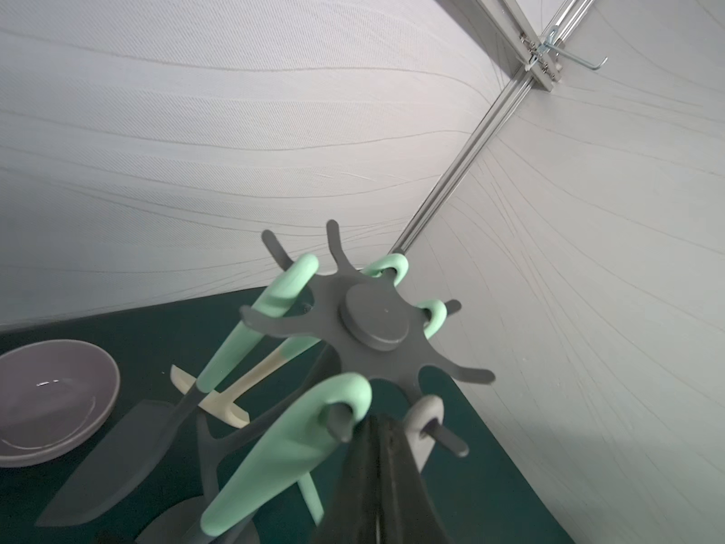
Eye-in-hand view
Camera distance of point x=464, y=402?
687 mm

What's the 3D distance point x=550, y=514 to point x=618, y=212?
564 mm

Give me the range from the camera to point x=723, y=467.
451 mm

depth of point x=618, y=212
508 mm

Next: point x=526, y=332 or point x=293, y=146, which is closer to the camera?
point x=293, y=146

